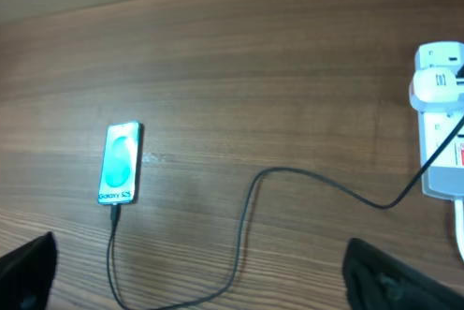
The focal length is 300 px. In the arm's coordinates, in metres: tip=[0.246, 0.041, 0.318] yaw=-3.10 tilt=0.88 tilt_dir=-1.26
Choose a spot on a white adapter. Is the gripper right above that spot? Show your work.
White adapter: pixel (459, 177)
Spot straight below the gripper: (280, 268)
Gap right in the picture: about 0.207 m
Gap up in the picture: about 0.093 m
Picture right, in the arm's axes = (cos(yaw), sin(yaw)) = (cos(-3.10), sin(-3.10)) = (-0.999, -0.042)
Picture up, in the arm's axes = (-sin(yaw), cos(yaw)) = (0.042, -0.999)
Move = gap right * picture right + gap up * picture up = 0.207 * (-0.999, -0.042) + 0.093 * (0.042, -0.999) = (-0.203, -0.102) m
Target = tip + move = (0.246, 0.041) + (-0.203, -0.102) = (0.043, -0.061) m
Distance to move = sqrt((-0.203)^2 + (-0.102)^2) = 0.227 m
Lined up (within 0.02 m)? 0.227 >= 0.02, so no
